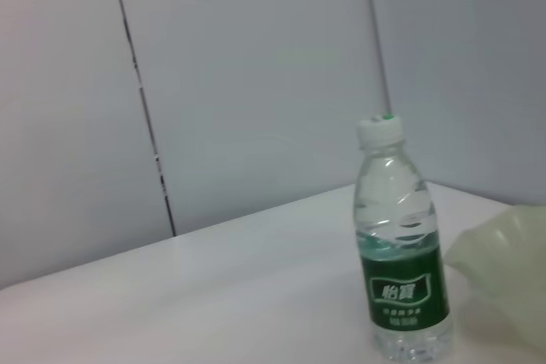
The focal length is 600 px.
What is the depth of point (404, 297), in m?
0.430
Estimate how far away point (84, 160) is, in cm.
81.0
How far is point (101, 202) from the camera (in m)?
0.826
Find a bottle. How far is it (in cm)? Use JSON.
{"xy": [403, 266], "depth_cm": 42.7}
